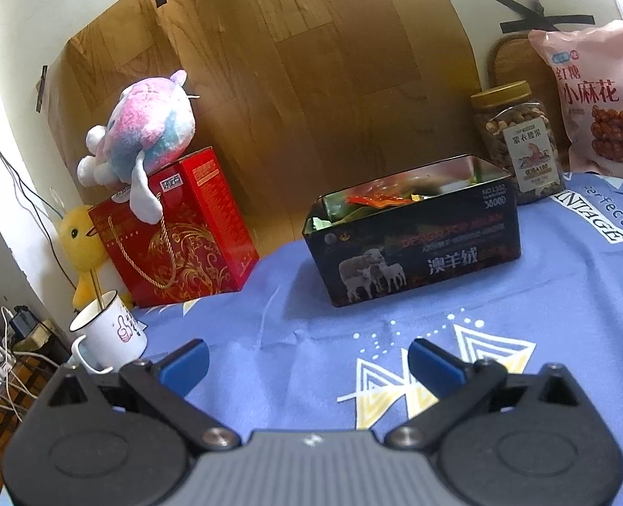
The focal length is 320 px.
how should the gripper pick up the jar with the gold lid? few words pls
Around its sides, keeping it upright
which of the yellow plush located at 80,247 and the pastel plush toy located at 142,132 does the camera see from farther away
yellow plush
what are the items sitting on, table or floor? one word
Table
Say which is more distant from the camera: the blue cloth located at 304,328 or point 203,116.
point 203,116
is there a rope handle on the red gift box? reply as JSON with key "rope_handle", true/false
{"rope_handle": true}
